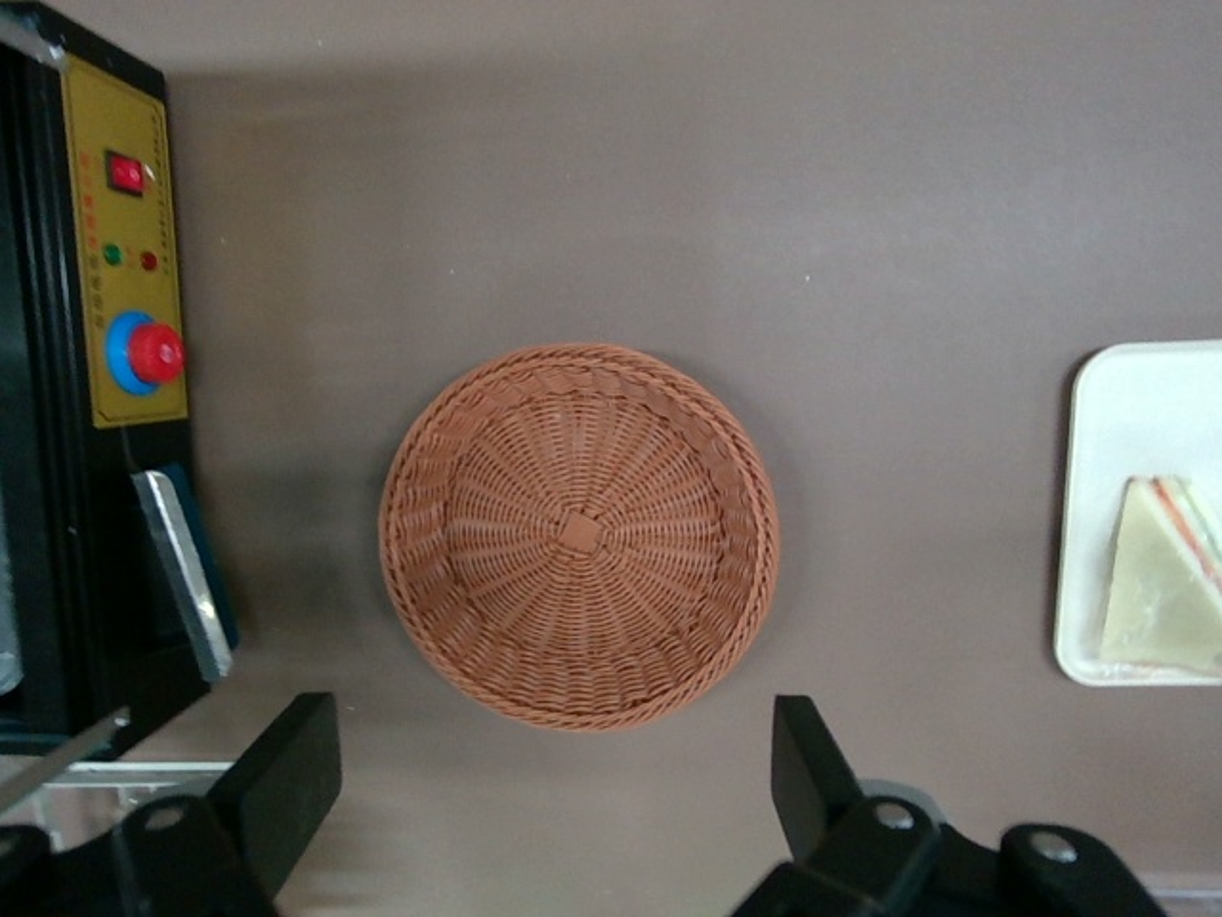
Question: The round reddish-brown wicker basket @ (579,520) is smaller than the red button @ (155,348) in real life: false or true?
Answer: False.

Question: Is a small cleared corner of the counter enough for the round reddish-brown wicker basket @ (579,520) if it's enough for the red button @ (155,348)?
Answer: No.

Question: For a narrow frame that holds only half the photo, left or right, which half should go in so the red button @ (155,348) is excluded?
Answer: Right.

